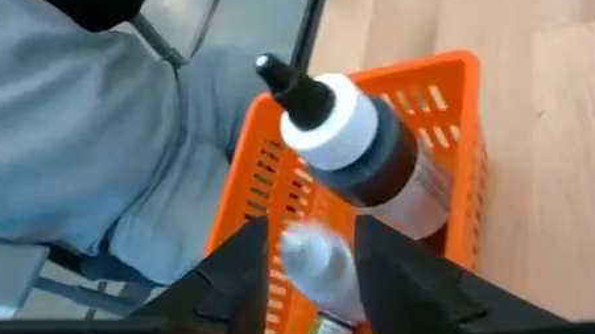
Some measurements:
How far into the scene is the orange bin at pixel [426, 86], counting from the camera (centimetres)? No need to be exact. 17 cm
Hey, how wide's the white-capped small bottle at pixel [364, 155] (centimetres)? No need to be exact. 3 cm
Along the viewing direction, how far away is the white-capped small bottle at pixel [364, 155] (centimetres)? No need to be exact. 13 cm
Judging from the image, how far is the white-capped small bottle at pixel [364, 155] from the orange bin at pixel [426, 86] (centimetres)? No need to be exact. 6 cm
